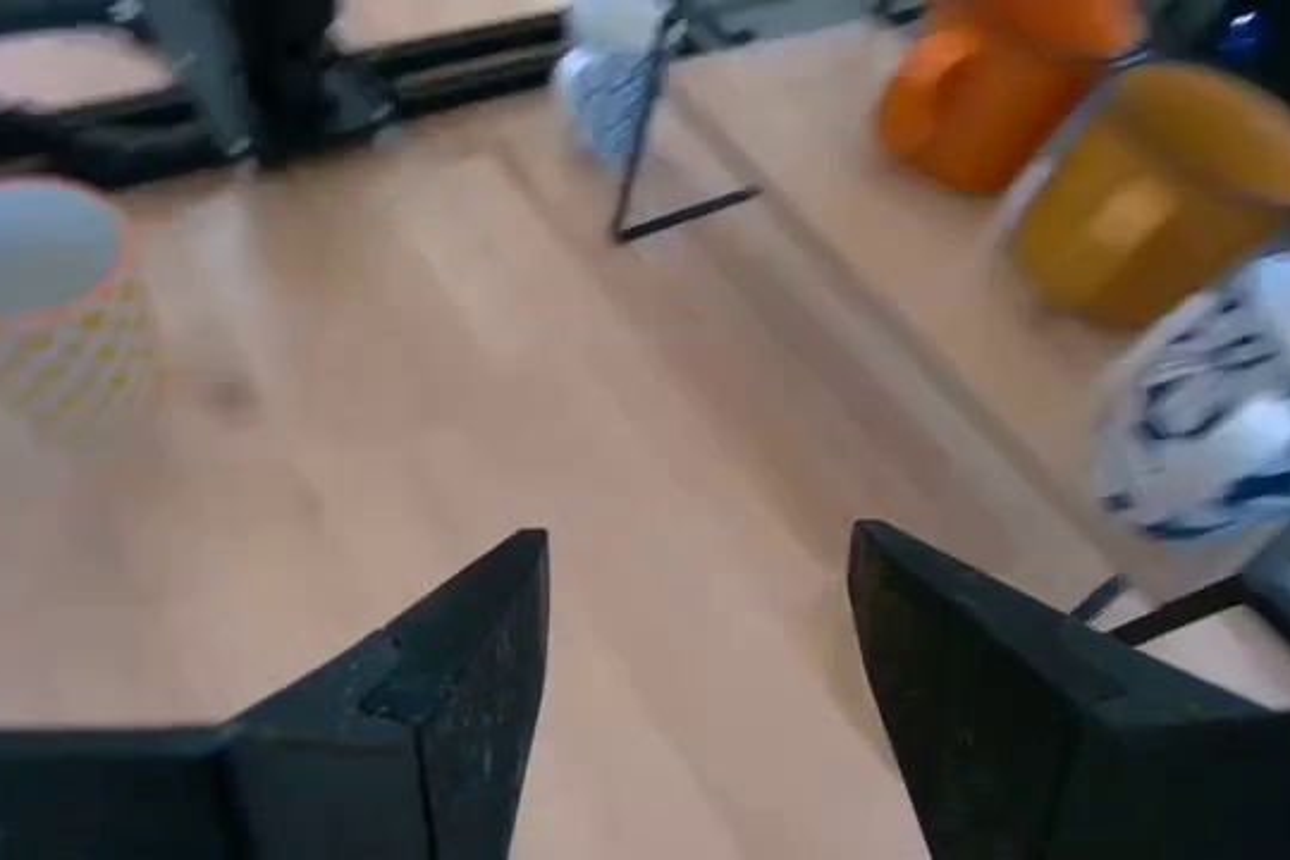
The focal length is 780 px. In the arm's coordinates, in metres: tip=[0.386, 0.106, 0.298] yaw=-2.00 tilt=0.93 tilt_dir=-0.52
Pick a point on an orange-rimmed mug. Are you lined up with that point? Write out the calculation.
Orange-rimmed mug: at (5, 261)
Where the gripper would land if lowered vertically: (577, 818)
Gap right in the image: about -0.272 m
Gap up in the image: about 0.204 m
Image right, in the arm's axes = (cos(yaw), sin(yaw)) = (cos(-2.00), sin(-2.00)) = (-0.416, -0.909)
Image up, in the arm's axes = (-sin(yaw), cos(yaw)) = (0.909, -0.416)
Move = gap right * image right + gap up * image up = -0.272 * (-0.416, -0.909) + 0.204 * (0.909, -0.416) = (0.299, 0.162) m
New position = tip + move = (0.386, 0.106) + (0.299, 0.162) = (0.685, 0.268) m
Distance to move = sqrt(0.299^2 + 0.162^2) = 0.340 m
Lined up (within 0.02 m)? 0.340 >= 0.02, so no
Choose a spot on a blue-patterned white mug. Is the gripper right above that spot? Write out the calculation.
Blue-patterned white mug: at (1248, 397)
Where the gripper would land if lowered vertically: (577, 818)
Gap right in the image: about 0.222 m
Gap up in the image: about 0.115 m
Image right, in the arm's axes = (cos(yaw), sin(yaw)) = (cos(-2.00), sin(-2.00)) = (-0.416, -0.909)
Image up, in the arm's axes = (-sin(yaw), cos(yaw)) = (0.909, -0.416)
Move = gap right * image right + gap up * image up = 0.222 * (-0.416, -0.909) + 0.115 * (0.909, -0.416) = (0.012, -0.250) m
New position = tip + move = (0.386, 0.106) + (0.012, -0.250) = (0.398, -0.144) m
Distance to move = sqrt(0.012^2 + (-0.250)^2) = 0.250 m
Lined up (within 0.02 m)? 0.250 >= 0.02, so no
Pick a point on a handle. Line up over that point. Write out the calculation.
Handle: at (925, 80)
Where the gripper would land if lowered vertically: (577, 818)
Gap right in the image: about 0.152 m
Gap up in the image: about 0.319 m
Image right, in the arm's axes = (cos(yaw), sin(yaw)) = (cos(-2.00), sin(-2.00)) = (-0.416, -0.909)
Image up, in the arm's axes = (-sin(yaw), cos(yaw)) = (0.909, -0.416)
Move = gap right * image right + gap up * image up = 0.152 * (-0.416, -0.909) + 0.319 * (0.909, -0.416) = (0.227, -0.271) m
New position = tip + move = (0.386, 0.106) + (0.227, -0.271) = (0.613, -0.165) m
Distance to move = sqrt(0.227^2 + (-0.271)^2) = 0.354 m
Lined up already (within 0.02 m)? 0.354 >= 0.02, so no
